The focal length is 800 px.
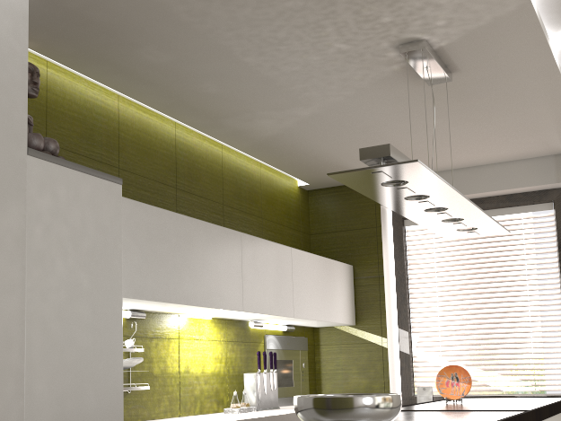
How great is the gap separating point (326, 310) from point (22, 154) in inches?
117

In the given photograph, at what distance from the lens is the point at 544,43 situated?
3.53 m

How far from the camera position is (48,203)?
8.98 ft

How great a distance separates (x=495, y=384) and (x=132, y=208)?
3149 millimetres

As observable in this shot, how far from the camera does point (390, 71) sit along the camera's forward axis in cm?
376

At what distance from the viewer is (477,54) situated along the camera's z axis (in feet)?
11.8

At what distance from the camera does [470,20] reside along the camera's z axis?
3258mm

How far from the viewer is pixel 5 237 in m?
2.53

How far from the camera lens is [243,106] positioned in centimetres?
413

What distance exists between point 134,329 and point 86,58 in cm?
132

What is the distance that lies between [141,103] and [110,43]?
86 centimetres

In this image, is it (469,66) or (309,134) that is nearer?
(469,66)

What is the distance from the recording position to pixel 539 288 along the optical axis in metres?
5.43

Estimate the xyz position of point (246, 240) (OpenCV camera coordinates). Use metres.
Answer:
(-0.19, 0.16, 4.34)

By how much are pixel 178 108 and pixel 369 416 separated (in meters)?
2.37

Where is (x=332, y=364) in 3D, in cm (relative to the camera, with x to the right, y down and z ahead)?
(38, 112, 575)

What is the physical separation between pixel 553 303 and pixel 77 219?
3618 millimetres

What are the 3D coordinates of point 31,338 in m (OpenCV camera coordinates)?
(-0.82, 0.42, 2.57)

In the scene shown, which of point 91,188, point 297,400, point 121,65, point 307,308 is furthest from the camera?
point 307,308

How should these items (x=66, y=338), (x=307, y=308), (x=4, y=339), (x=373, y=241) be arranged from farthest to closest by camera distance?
(x=373, y=241) > (x=307, y=308) > (x=66, y=338) > (x=4, y=339)

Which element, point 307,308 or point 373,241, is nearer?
point 307,308

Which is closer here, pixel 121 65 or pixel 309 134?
pixel 121 65

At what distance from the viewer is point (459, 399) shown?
4.04 m
